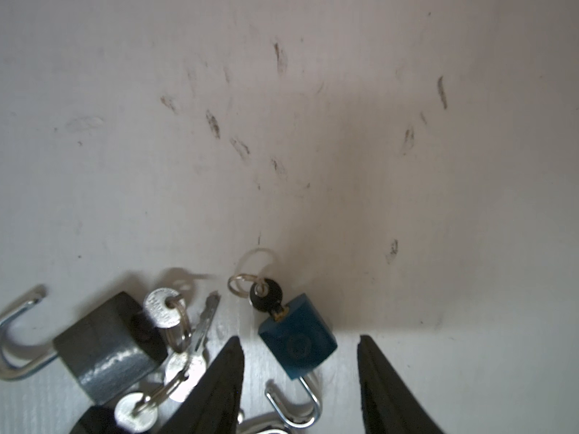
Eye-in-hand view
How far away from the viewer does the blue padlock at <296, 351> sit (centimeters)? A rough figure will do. 10 centimeters, roughly.
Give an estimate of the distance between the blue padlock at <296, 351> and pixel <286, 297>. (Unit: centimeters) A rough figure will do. That's roughly 2 centimeters.
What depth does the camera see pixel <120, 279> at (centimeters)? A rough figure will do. 11 centimeters, roughly.
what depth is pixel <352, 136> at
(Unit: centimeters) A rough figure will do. 10 centimeters from the camera.
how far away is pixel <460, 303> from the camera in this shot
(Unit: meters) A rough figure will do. Depth: 0.11 meters.
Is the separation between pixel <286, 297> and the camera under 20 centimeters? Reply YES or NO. YES
